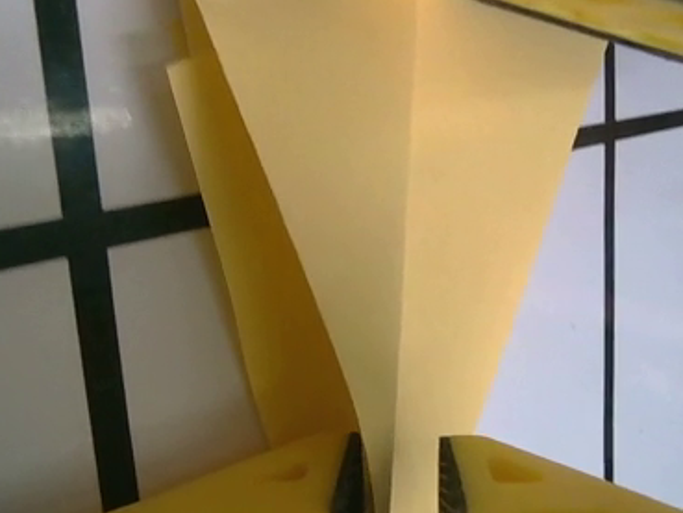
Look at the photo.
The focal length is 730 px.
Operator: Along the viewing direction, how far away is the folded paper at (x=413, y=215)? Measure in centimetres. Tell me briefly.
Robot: From the lens, the folded paper at (x=413, y=215) is about 10 cm away.
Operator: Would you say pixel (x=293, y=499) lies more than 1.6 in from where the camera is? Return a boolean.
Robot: True
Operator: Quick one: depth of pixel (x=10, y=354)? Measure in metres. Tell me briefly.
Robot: Along the camera's viewing axis, pixel (x=10, y=354) is 0.07 m out.
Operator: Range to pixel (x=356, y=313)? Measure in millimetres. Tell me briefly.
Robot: The estimated depth of pixel (x=356, y=313) from the camera is 92 mm.
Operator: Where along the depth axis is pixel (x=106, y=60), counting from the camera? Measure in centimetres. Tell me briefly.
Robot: Measured from the camera, pixel (x=106, y=60) is 7 cm away.
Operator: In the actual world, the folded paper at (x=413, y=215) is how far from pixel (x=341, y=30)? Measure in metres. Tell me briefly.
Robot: Between the folded paper at (x=413, y=215) and pixel (x=341, y=30), the distance is 0.03 m.
